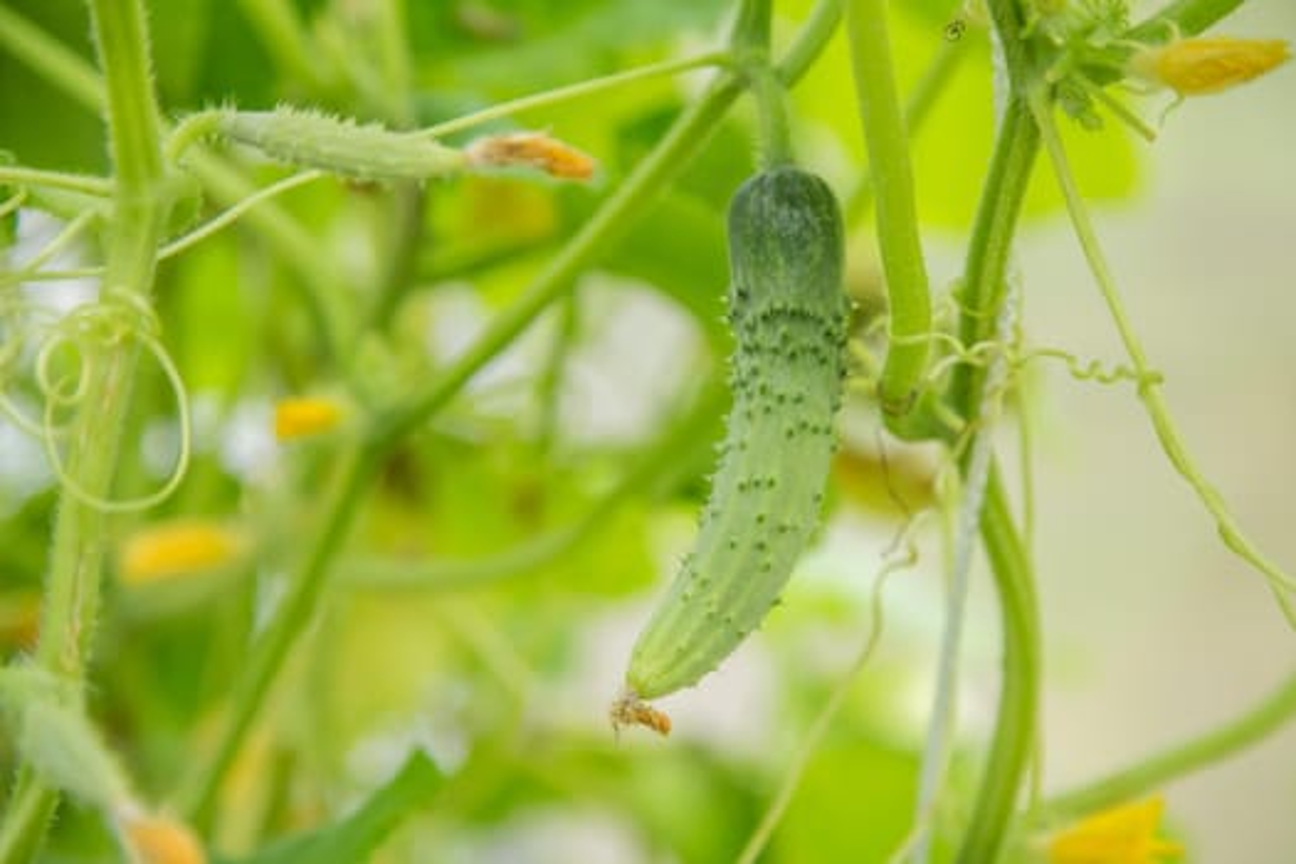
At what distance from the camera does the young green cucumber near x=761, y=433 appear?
20.7 in
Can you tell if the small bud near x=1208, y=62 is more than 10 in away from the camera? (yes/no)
Yes
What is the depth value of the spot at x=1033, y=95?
21.3 in
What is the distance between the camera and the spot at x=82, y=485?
20.8 in
